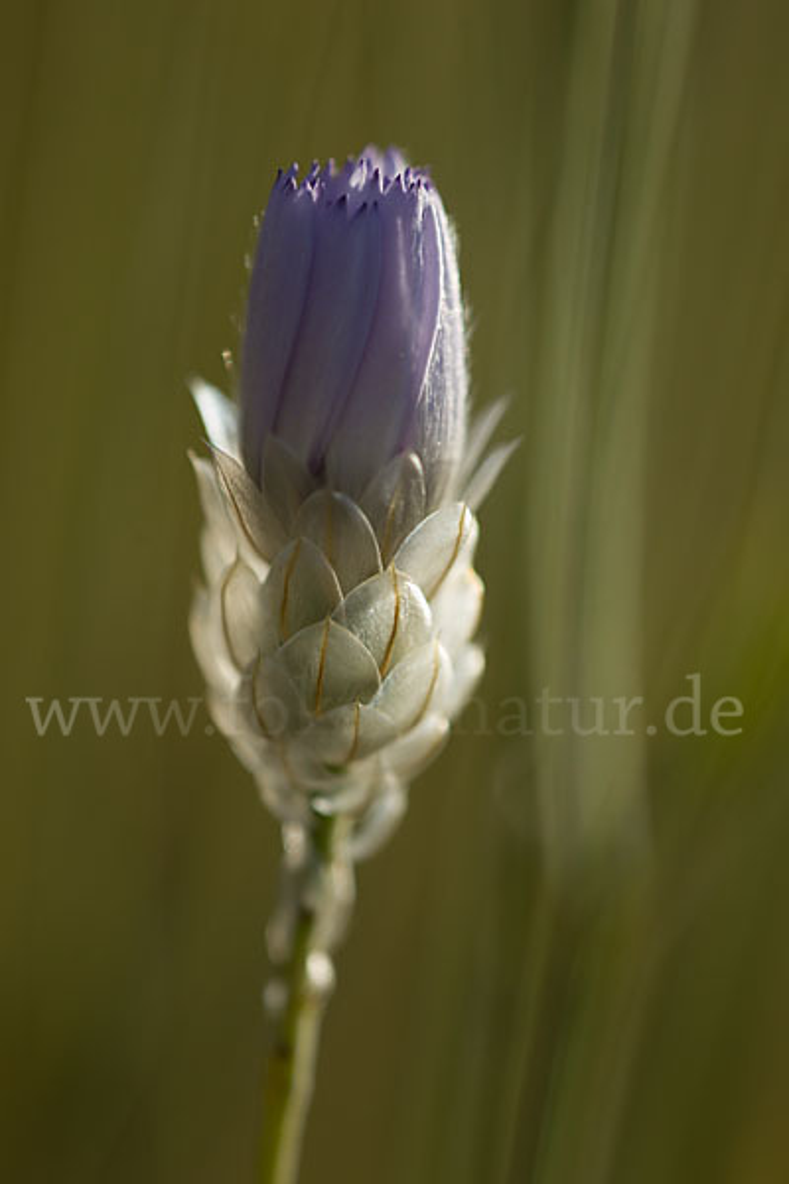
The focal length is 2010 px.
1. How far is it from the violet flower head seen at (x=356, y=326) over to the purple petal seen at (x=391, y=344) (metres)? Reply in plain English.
It comes to 0.002 m.
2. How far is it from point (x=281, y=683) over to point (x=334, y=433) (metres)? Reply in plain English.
It comes to 0.014 m.
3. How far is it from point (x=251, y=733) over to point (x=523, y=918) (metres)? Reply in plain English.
It comes to 0.025 m.
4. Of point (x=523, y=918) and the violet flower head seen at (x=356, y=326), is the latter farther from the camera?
No
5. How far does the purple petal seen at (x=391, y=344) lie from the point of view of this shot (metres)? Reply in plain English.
Depth: 0.101 m.
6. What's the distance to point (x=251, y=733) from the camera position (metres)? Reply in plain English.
About 0.110 m from the camera.
